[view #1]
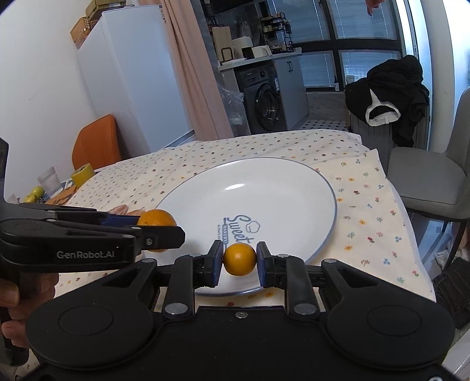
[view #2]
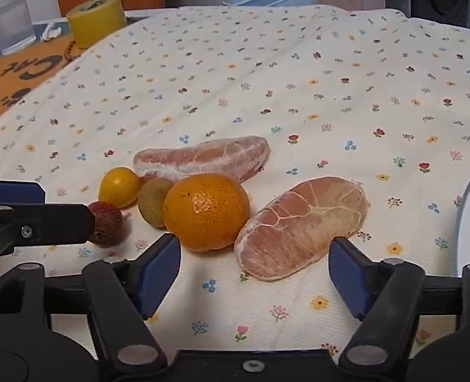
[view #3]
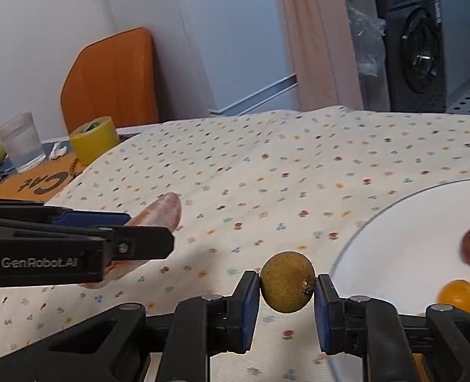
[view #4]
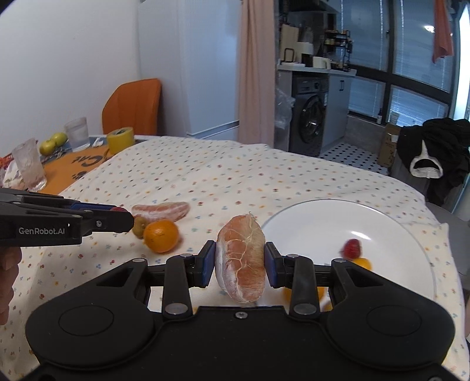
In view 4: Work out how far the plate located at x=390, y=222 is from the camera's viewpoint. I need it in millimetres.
232 millimetres.

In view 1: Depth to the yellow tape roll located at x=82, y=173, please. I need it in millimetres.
548 millimetres.

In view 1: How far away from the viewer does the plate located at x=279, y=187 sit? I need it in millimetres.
273 millimetres.

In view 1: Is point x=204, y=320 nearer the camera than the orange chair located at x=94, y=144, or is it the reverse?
Point x=204, y=320.

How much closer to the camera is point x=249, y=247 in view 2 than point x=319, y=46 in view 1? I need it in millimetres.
1894 millimetres.

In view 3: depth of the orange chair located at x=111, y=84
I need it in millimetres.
1201 millimetres.

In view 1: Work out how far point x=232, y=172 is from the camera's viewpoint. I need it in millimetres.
307 millimetres.

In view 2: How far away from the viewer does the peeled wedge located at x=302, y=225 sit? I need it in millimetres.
190 millimetres.

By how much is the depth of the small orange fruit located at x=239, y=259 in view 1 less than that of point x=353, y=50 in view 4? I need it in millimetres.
1890 millimetres.

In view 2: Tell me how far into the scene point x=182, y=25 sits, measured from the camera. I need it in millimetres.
461 millimetres.

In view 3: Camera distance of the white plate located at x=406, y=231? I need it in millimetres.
225 millimetres.

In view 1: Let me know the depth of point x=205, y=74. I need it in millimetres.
1178 millimetres.

